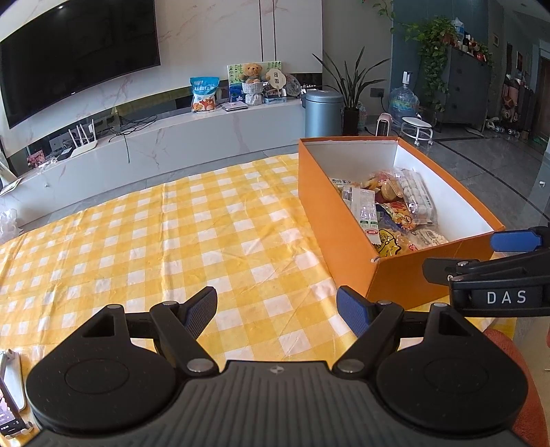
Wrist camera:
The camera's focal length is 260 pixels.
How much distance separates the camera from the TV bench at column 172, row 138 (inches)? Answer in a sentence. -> Looking through the camera, the TV bench at column 172, row 138 is about 54.8 inches away.
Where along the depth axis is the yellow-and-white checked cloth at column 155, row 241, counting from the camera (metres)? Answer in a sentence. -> From the viewpoint of this photo, the yellow-and-white checked cloth at column 155, row 241 is 0.405 metres away.
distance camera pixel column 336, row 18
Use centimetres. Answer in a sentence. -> The estimated depth of pixel column 336, row 18 from the camera is 144.4 centimetres.
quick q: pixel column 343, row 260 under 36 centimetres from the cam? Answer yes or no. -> Yes
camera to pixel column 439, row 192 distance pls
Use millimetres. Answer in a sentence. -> Along the camera's viewing axis, pixel column 439, row 192 is 359 millimetres out.
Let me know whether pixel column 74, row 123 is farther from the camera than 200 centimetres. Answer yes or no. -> No
